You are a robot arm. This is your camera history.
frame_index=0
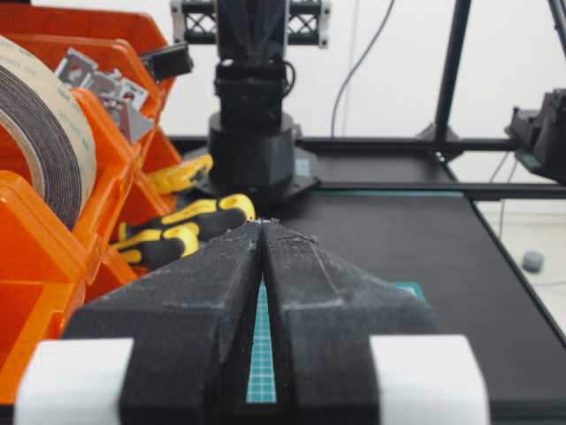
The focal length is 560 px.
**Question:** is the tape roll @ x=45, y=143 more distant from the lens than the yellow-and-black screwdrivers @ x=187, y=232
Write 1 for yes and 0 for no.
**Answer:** 0

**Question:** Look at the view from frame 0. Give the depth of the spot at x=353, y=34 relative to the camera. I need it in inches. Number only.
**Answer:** 94.2

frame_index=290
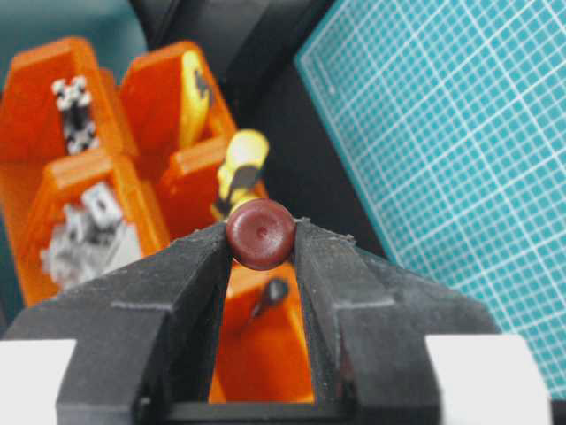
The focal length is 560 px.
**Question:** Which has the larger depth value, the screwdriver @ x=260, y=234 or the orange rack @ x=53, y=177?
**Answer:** orange rack

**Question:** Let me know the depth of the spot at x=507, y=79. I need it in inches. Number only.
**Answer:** 16.4

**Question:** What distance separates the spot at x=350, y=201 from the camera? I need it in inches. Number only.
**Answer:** 22.6

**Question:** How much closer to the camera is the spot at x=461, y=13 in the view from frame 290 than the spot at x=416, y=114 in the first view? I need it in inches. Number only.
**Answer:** 84.9

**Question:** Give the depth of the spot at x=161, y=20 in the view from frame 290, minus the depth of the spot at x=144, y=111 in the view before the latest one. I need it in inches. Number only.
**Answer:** 16.7

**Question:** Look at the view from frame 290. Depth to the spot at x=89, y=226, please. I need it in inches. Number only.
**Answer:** 15.8

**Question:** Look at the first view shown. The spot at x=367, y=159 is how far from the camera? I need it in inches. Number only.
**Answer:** 42.4

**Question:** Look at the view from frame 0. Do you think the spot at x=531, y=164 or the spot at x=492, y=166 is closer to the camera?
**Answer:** spot at x=531, y=164

